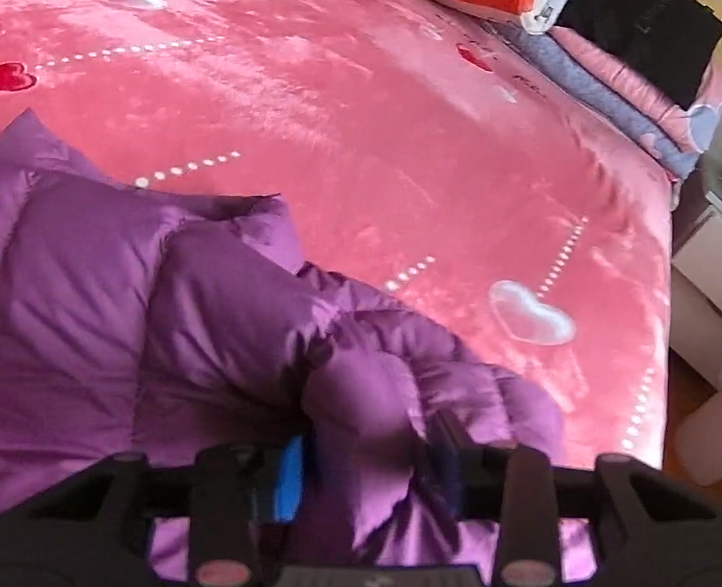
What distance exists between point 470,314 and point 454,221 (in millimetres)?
114

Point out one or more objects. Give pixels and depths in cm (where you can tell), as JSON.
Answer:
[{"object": "jacket sleeve", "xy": [381, 364]}, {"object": "pink bedspread", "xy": [311, 92], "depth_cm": 51.7}]

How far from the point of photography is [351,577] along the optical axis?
61 mm

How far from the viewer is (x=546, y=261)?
494 millimetres

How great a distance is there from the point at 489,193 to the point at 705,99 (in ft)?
2.62

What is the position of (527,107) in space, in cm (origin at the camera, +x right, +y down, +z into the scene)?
(28.0, -31.6, 81.5)

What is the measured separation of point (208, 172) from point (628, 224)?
57.8 centimetres

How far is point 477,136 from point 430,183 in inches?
7.27

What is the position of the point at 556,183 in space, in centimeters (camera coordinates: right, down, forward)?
(25.6, -14.5, 64.2)

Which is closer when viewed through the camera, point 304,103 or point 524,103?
point 304,103

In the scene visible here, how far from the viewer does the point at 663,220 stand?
778mm

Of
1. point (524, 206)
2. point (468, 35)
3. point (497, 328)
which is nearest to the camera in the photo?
point (497, 328)

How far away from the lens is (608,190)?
0.73 m

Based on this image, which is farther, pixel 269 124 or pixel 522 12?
pixel 522 12

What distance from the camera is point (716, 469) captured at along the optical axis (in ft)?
3.28

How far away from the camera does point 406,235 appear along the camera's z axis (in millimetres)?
417

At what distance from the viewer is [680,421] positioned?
3.831 ft

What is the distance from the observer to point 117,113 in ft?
1.19
